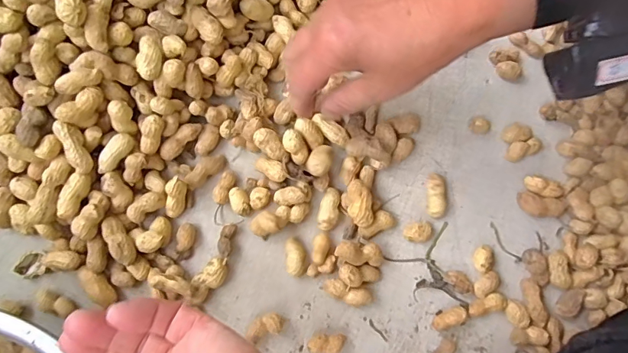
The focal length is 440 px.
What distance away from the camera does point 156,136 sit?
1.106 feet

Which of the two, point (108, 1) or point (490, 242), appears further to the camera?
point (490, 242)

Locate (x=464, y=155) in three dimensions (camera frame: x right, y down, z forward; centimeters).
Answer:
(12.7, -1.8, 36.9)

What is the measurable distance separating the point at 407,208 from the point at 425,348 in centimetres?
10.9

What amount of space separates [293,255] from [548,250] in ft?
0.671

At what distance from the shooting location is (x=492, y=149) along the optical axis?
1.210 ft

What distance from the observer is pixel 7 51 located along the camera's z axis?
12.10 inches

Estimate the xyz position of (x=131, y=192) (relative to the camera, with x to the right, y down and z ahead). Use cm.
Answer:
(-14.3, 1.3, 34.2)

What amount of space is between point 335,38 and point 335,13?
1.6 centimetres

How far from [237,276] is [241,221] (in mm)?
43

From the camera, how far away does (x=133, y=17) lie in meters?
0.332

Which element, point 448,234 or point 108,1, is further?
point 448,234

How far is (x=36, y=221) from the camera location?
318 millimetres

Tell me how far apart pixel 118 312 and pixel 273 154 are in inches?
6.77

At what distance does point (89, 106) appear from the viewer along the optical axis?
0.319 meters

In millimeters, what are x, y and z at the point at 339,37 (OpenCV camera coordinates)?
(14, -77, 242)

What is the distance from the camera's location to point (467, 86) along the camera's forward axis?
0.384 m

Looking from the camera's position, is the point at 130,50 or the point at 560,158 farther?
the point at 560,158

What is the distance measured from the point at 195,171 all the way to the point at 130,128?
6.0cm

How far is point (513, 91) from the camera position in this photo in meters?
0.384

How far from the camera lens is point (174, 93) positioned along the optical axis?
352mm
